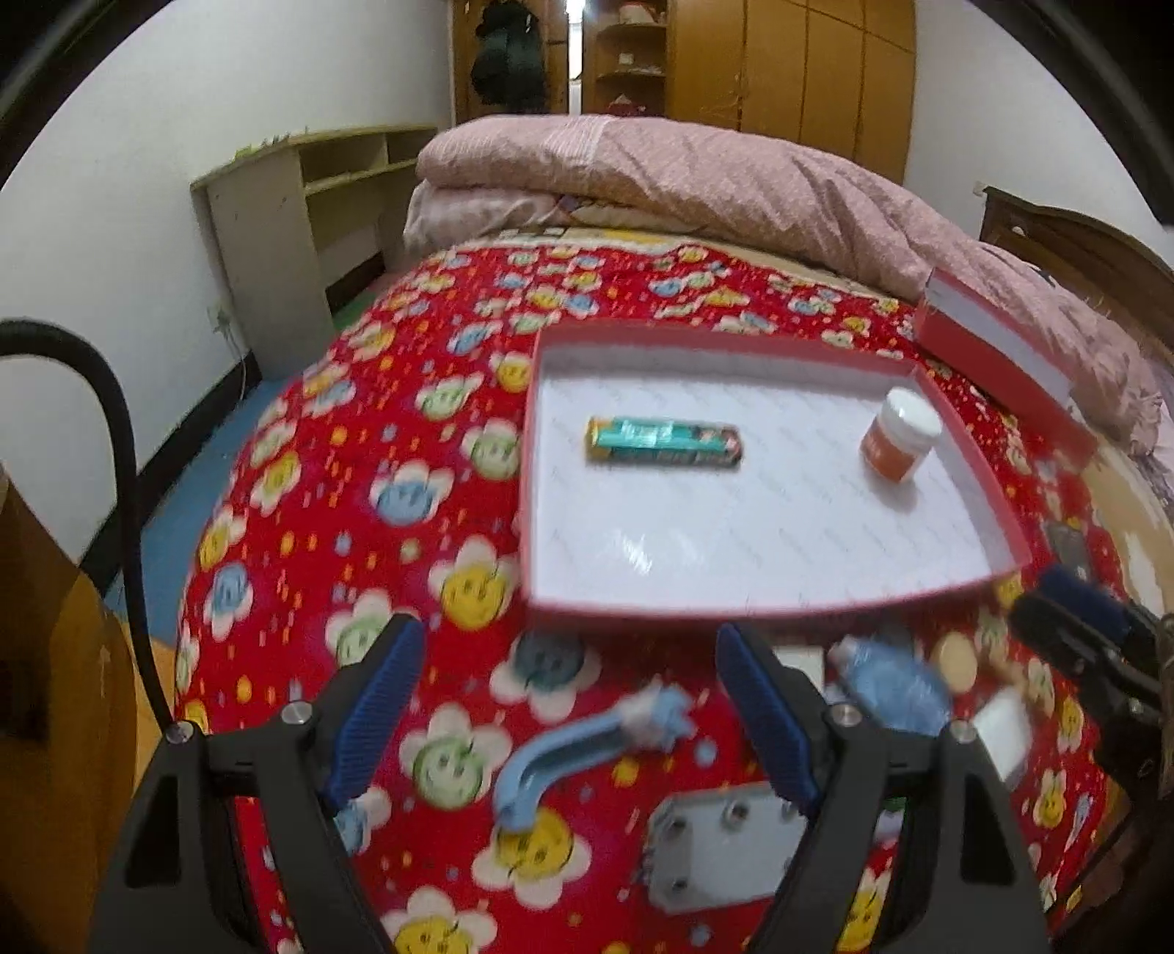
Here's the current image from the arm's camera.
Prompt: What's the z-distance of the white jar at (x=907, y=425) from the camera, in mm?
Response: 189

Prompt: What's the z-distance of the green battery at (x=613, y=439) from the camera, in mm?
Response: 216

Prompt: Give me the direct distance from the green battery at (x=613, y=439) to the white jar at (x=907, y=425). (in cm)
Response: 16.3

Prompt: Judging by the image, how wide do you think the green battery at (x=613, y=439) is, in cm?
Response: 2.3

